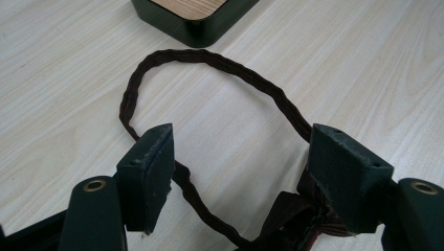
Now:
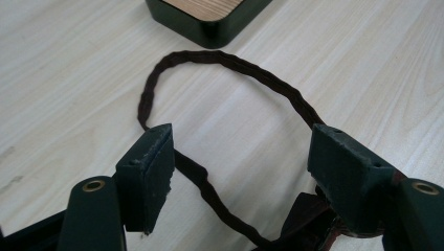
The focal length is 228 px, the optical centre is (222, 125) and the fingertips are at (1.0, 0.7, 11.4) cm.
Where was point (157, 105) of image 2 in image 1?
[141, 104]
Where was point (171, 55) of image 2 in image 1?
[155, 54]
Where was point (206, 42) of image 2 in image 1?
[192, 41]
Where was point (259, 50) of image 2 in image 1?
[244, 50]
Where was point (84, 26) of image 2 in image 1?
[68, 24]
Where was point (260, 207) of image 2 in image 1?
[242, 207]
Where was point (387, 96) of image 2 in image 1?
[371, 96]
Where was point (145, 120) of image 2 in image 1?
[128, 119]
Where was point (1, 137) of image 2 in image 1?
out of view
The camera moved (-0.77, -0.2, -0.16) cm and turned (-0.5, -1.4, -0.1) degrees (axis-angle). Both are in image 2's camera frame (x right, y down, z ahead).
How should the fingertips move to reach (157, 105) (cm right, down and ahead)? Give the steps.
Match in image 1: (141, 104)
Lens distortion: small
Corrected for the turn = (141, 104) rotated by (0.5, 1.4, 0.1) degrees = (147, 102)
Disparity in x = 147 - 157 = -10 px
Pixels from centre = 147 - 222 = -75 px
Depth = (focal length · move right - pixels from centre · move ahead) / disparity = (228 · (-0.77) - (-75) · (-0.16)) / (-10) = (-175.56 - 12) / (-10) = -187.56 / (-10) = 18.8 cm
Right of the camera = (x - centre x) · depth / focal length = (157 - 222) · 18.8 / 228 = -5.4 cm
Down from the camera = (y - centre y) · depth / focal length = (105 - 125) · 18.8 / 228 = -1.6 cm
From the fingertips = (right, down, depth) - fingertips = (-5.4, -1.6, 18.8) - (1.0, 0.7, 11.4) = (-6.4, -2.3, 7.4) cm
Would the fingertips close on that exact spot? no
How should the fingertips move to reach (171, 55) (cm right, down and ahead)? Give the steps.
Match in image 1: (155, 54)
Lens distortion: small
Corrected for the turn = (155, 54) rotated by (0.5, 1.4, 0.1) degrees = (161, 52)
Disparity in x = 161 - 171 = -10 px
Pixels from centre = 161 - 222 = -61 px
Depth = (focal length · move right - pixels from centre · move ahead) / disparity = (228 · (-0.77) - (-61) · (-0.16)) / (-10) = (-175.56 - 9.76) / (-10) = -185.32 / (-10) = 18.5 cm
Right of the camera = (x - centre x) · depth / focal length = (171 - 222) · 18.5 / 228 = -4.1 cm
Down from the camera = (y - centre y) · depth / focal length = (55 - 125) · 18.5 / 228 = -5.7 cm
From the fingertips = (right, down, depth) - fingertips = (-4.1, -5.7, 18.5) - (1.0, 0.7, 11.4) = (-5.1, -6.4, 7.1) cm
Would the fingertips close on that exact spot? no
